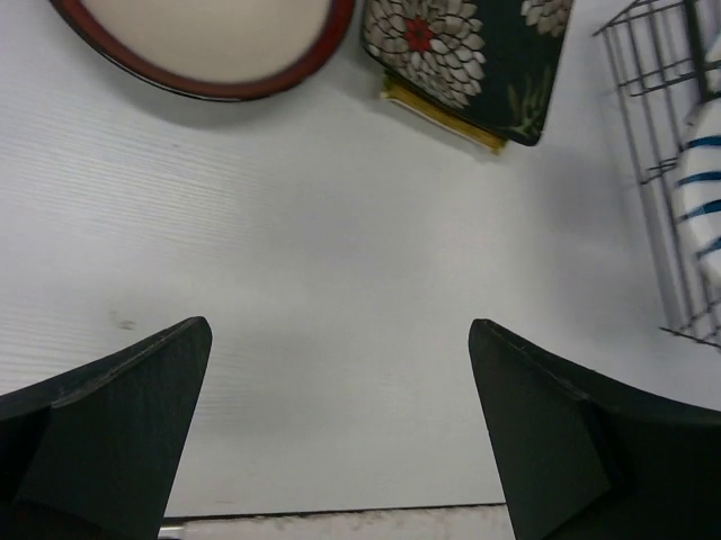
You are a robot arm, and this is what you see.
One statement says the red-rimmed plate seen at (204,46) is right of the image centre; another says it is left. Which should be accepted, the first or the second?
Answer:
The second.
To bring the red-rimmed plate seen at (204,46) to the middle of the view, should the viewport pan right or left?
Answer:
Left.
